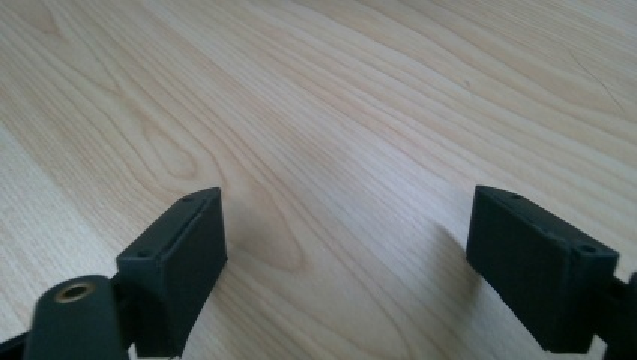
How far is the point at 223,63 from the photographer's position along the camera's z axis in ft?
0.464

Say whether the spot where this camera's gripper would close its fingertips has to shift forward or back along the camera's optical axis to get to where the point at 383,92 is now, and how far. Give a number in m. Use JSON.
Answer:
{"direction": "forward", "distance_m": 0.023}

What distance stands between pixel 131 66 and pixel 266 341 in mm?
125

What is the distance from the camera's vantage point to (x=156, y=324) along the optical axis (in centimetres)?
6.0

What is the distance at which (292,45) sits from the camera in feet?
0.485

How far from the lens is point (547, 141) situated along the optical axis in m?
0.125

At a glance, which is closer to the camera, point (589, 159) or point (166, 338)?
point (166, 338)

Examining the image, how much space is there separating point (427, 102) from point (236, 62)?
0.083m

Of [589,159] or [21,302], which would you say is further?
[589,159]

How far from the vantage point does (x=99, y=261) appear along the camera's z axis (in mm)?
100

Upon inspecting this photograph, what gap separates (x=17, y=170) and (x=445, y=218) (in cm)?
14.9

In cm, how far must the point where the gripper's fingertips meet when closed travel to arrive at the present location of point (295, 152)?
2.5

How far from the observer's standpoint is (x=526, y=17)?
16.0 centimetres

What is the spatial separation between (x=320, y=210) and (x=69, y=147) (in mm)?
95

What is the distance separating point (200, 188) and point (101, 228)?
3.3 centimetres

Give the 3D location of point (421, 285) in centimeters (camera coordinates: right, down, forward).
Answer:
(3.1, 3.1, 9.7)

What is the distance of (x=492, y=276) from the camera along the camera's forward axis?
0.080 metres

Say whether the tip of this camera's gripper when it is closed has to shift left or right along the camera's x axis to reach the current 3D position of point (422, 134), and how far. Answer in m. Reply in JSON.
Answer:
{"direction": "right", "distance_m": 0.032}

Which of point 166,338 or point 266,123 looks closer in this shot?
point 166,338

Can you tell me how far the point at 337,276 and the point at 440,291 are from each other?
0.103 feet

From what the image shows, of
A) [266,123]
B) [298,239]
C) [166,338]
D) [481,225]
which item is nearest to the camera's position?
[166,338]

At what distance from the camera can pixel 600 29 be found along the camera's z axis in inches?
6.16

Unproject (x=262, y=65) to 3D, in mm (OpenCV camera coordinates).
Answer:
(-24, -50, 141)

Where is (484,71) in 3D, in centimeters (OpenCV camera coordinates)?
(7.3, -4.8, 14.2)

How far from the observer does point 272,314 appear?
92mm

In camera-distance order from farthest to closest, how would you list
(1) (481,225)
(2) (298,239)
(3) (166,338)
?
(2) (298,239) > (1) (481,225) > (3) (166,338)

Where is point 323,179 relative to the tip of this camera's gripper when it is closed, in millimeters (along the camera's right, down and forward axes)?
(-7, -7, 2)
